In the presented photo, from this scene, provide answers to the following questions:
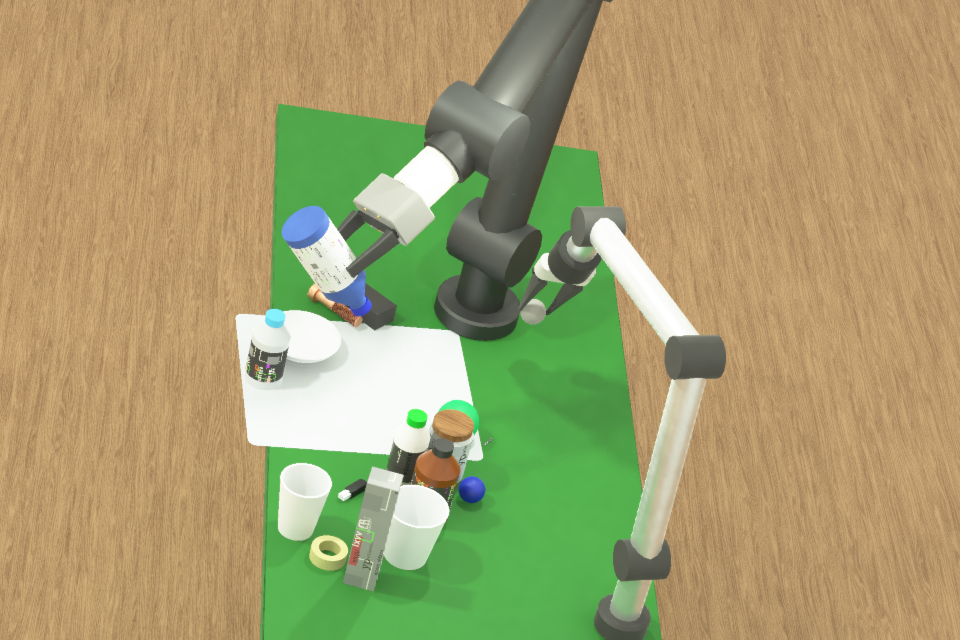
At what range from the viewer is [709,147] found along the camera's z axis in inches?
258.50

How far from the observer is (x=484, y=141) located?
12.865 feet

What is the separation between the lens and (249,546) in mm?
5143

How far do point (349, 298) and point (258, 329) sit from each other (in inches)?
11.98

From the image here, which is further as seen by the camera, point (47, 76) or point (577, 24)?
point (47, 76)

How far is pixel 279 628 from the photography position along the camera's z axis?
12.527 feet

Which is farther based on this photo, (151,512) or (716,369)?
(151,512)

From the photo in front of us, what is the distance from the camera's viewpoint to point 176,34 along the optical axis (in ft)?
21.238

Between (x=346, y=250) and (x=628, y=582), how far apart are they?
61.2cm

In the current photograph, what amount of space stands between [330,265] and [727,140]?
9.428 feet

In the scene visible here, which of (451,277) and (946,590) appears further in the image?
(946,590)

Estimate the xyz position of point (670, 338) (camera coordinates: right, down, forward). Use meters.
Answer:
(0.255, 0.025, 3.700)

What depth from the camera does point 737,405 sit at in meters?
5.793

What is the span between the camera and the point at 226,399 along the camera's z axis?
546.4 cm

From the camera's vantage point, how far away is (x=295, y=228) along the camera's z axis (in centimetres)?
386.0

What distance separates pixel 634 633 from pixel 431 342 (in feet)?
2.282

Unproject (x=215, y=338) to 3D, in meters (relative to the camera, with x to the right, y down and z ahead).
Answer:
(-0.537, 0.038, 5.609)
